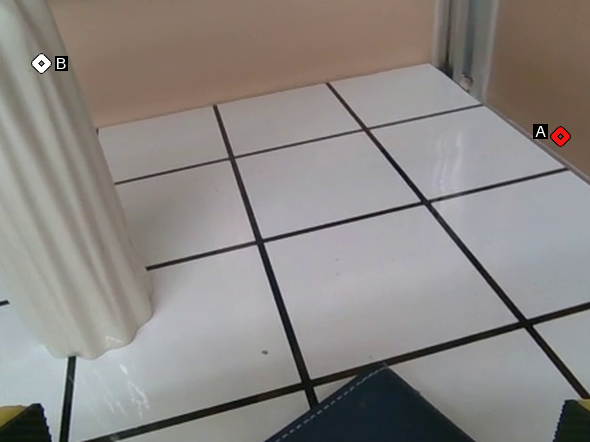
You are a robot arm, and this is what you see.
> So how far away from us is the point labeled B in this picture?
The point labeled B sits about 174 millimetres away.
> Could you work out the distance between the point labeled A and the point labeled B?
~364 millimetres
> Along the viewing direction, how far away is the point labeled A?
Approximately 401 millimetres.
